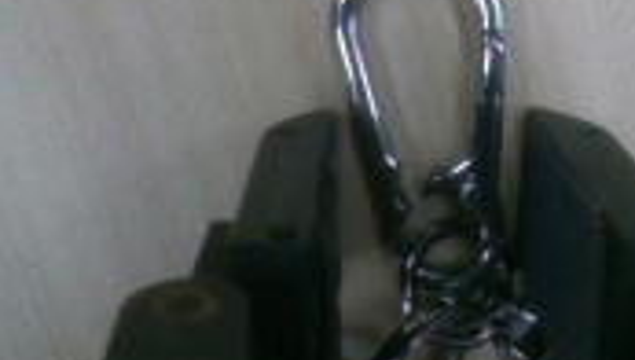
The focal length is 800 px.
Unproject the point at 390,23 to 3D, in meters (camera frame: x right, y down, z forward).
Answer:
(0.010, -0.021, 0.105)

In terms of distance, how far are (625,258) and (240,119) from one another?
0.057m

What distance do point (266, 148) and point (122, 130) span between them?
30 millimetres

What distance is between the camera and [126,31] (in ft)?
0.349

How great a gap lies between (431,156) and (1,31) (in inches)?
2.34

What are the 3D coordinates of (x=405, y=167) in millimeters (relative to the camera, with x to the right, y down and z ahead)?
(11, -2, 96)

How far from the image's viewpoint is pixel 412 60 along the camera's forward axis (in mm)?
107

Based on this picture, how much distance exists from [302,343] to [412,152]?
0.103ft

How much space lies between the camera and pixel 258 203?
0.078m

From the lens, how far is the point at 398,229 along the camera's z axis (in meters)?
0.098

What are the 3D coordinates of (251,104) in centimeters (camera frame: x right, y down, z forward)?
(-0.9, -1.0, 10.9)

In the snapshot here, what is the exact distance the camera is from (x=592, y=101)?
0.351 feet

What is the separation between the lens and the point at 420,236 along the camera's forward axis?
97 mm

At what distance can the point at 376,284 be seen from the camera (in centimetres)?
10.2

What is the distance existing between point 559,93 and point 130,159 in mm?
60

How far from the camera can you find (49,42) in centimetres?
10.7

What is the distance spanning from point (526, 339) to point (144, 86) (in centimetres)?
5.9

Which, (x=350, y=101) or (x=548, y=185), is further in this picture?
(x=350, y=101)

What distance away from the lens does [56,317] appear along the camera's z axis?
0.120m

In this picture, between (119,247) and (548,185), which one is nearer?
(548,185)
